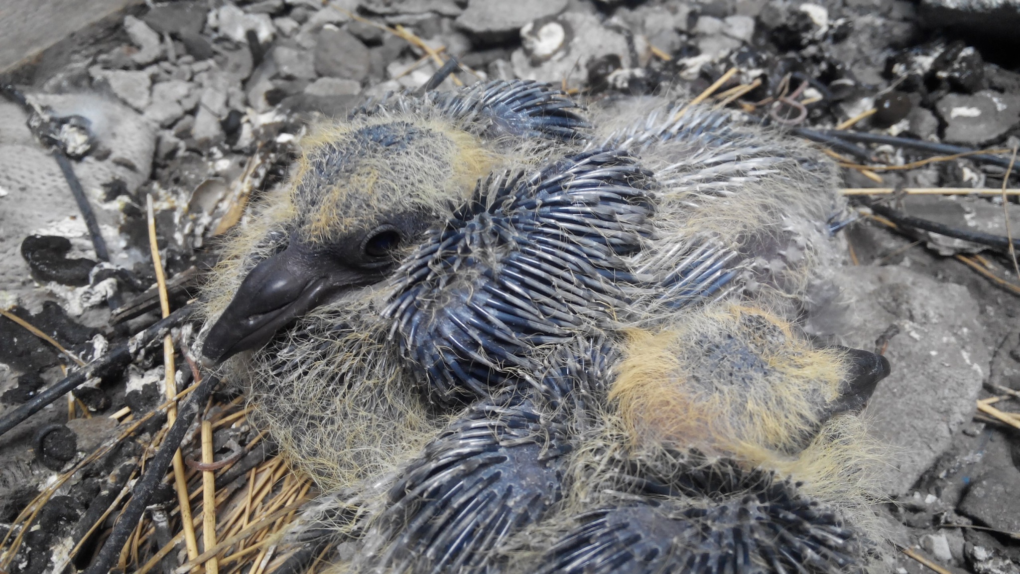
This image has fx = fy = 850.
<question>Which sits closer to the camera, the spot at <730, 336> or the dark wire located at <82, 207>, in this frame? Answer in a sentence.</question>
<answer>From the camera's viewpoint, the closer of the spot at <730, 336> and the dark wire located at <82, 207> is the spot at <730, 336>.</answer>
<question>Need depth of the concrete fragment located at <913, 356> from the camera. Answer in a sentence.</question>
<answer>The concrete fragment located at <913, 356> sits 7.0 inches from the camera.</answer>
<question>Distance of the concrete fragment located at <913, 356> relative to the dark wire located at <82, 207>? Answer in a sentence.</question>
<answer>distance from the dark wire located at <82, 207> to the concrete fragment located at <913, 356> is roughly 7.4 inches</answer>
<question>How far back from the lens is the spot at <553, 271>? Answer in a sentence.</question>
<answer>The spot at <553, 271> has a depth from the camera of 5.4 inches.</answer>
<question>how far the spot at <111, 234> from the spot at <407, 205>
Answer in a sentence.</question>
<answer>The distance of the spot at <111, 234> from the spot at <407, 205> is about 3.7 inches.</answer>
<question>Looking at this photo, is the spot at <407, 205> farther from the camera than the spot at <111, 234>? Yes or no?</question>
<answer>no</answer>
